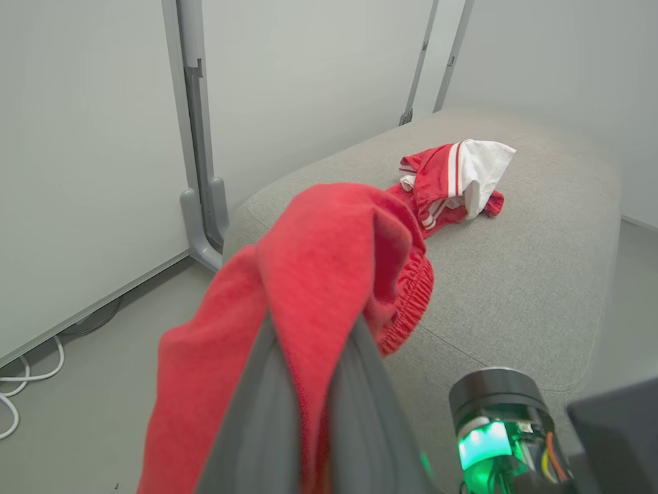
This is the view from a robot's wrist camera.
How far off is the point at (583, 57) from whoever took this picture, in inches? About 39.8 inches.
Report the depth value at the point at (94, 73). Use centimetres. About 48.4 centimetres.
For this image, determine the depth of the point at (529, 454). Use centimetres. About 12.9 centimetres.
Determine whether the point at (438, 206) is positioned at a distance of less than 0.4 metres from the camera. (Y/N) N.
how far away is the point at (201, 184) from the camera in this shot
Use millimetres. About 767 millimetres.
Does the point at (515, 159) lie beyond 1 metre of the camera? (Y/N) N.
